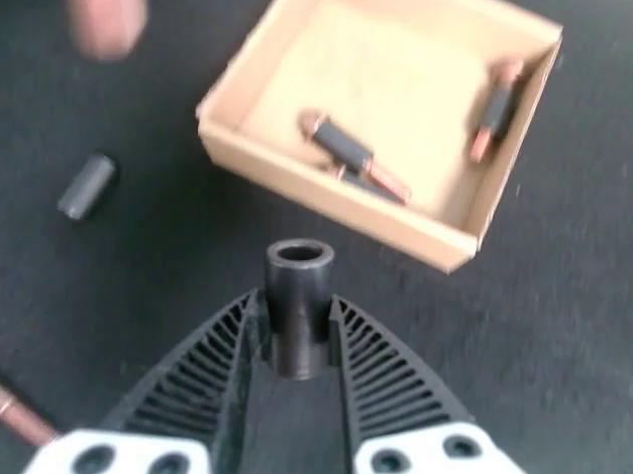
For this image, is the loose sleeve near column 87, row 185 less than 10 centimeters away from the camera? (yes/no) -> No.
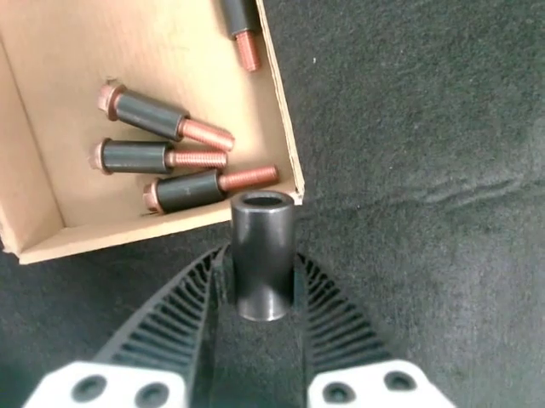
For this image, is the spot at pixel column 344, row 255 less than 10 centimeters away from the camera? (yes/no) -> No.
